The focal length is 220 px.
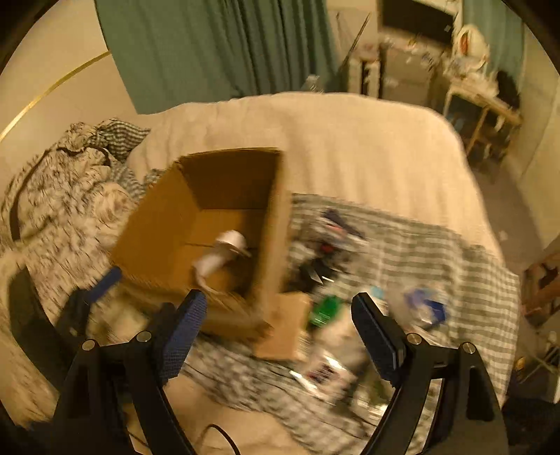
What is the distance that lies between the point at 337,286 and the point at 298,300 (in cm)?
8.5

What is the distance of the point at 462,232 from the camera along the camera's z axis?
0.350 meters

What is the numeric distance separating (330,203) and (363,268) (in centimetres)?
14.8

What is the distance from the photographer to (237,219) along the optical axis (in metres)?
0.454

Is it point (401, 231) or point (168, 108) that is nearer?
point (401, 231)

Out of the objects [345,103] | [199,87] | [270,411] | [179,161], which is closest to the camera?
[270,411]

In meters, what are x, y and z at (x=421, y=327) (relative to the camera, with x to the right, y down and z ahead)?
(0.230, 0.151, 0.272)

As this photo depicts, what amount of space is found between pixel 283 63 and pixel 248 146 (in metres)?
2.113

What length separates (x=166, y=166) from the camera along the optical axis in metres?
0.587

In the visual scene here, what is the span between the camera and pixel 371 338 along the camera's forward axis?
9.1cm

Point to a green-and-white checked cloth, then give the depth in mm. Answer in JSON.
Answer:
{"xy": [438, 252], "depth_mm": 322}

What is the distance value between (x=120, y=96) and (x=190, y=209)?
38.28 inches

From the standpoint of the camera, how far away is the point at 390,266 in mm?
364

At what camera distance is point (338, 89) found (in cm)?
189.1

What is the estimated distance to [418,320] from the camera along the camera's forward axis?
259 mm

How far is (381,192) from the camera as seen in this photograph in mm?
434

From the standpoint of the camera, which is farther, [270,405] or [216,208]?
[216,208]

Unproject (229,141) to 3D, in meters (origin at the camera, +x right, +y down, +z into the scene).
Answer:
(-0.143, -0.262, 0.559)
